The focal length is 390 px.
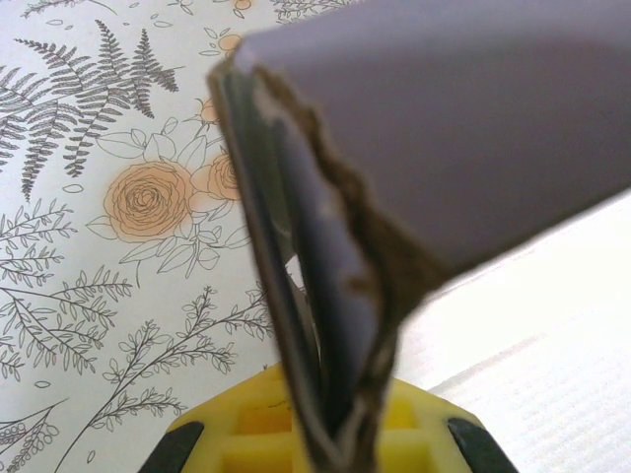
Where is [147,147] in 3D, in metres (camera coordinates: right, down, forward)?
(-0.083, -0.043, 0.184)

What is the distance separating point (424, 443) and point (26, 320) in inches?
6.52

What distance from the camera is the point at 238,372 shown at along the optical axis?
0.148 meters

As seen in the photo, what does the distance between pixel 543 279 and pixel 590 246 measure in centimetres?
2.8

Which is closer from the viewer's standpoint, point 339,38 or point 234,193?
point 234,193

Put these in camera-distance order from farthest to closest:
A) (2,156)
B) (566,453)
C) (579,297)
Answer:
1. (2,156)
2. (579,297)
3. (566,453)

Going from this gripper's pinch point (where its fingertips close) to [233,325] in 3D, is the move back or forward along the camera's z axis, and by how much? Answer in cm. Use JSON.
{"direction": "forward", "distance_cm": 6.0}

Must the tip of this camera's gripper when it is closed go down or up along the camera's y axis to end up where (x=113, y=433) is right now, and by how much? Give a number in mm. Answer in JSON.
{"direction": "down", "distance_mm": 38}

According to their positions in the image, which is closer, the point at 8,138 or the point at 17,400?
the point at 17,400

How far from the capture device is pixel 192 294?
15.9 centimetres

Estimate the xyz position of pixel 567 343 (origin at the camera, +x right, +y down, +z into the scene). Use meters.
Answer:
(0.100, 0.043, 0.152)

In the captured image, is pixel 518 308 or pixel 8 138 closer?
pixel 518 308

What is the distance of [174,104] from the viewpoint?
193 millimetres

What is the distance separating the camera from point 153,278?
0.161m

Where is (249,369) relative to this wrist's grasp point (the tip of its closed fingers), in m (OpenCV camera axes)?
(-0.028, 0.017, 0.054)

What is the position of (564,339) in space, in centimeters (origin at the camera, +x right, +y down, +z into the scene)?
(9.9, 4.1, 15.3)

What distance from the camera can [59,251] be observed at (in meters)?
0.165

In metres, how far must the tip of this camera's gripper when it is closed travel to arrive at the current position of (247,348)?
0.065

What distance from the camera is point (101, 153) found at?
0.183 meters

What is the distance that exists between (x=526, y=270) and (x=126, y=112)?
0.664ft

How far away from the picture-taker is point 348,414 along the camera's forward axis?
6.7 centimetres

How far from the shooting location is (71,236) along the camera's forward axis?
167 mm

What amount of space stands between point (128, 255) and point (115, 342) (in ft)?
0.119

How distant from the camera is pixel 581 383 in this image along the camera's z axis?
0.147 m

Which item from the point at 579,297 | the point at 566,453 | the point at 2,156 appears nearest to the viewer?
the point at 566,453

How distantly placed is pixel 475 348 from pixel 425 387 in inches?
1.02
